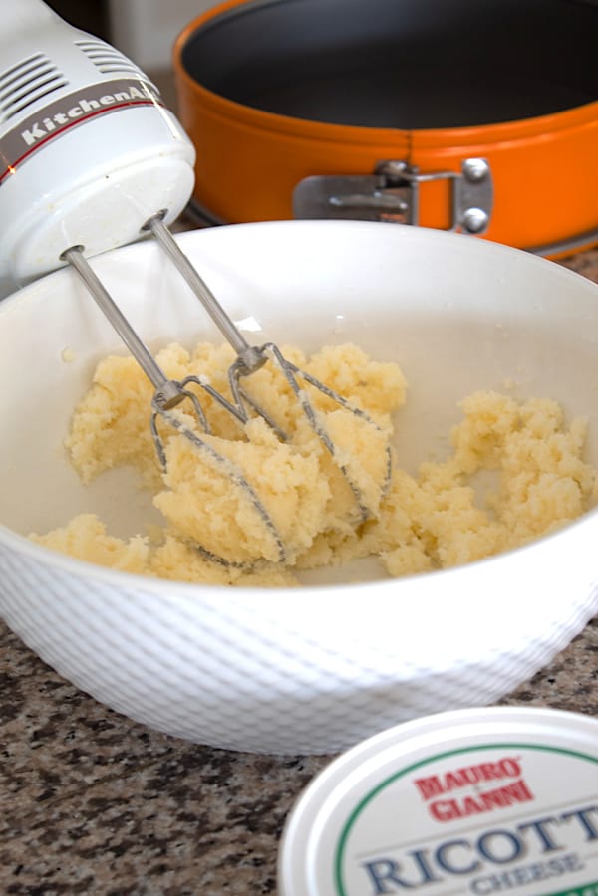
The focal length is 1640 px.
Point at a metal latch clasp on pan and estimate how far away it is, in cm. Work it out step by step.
Position in the image: (399, 194)
Opposite edges: (293, 196), (492, 194)
Size in the image = sqrt((492 - 293)^2 + (196 - 194)^2) = 199 px
True size ≈ 8.7 cm
Distance = focal length * true size / size in the image = 1640 * 8.7 / 199 = 71.7 cm
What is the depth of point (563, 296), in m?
0.63
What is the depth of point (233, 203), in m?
0.77
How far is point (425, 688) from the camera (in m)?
0.50
